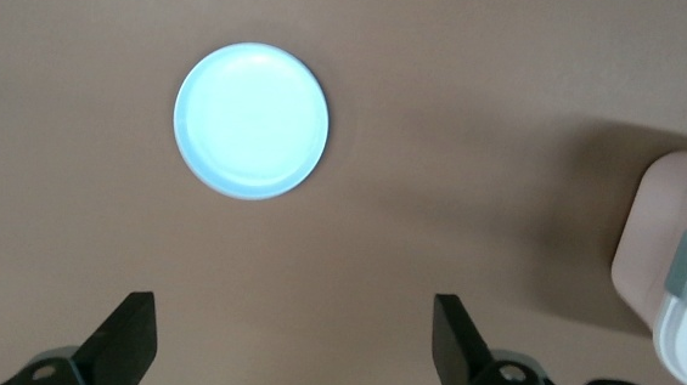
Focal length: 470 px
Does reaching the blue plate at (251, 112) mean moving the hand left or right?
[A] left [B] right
A
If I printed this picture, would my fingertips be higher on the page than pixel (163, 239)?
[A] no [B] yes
A
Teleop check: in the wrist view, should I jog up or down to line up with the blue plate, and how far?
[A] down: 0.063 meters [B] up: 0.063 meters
B
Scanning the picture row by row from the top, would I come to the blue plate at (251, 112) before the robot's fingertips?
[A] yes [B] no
A
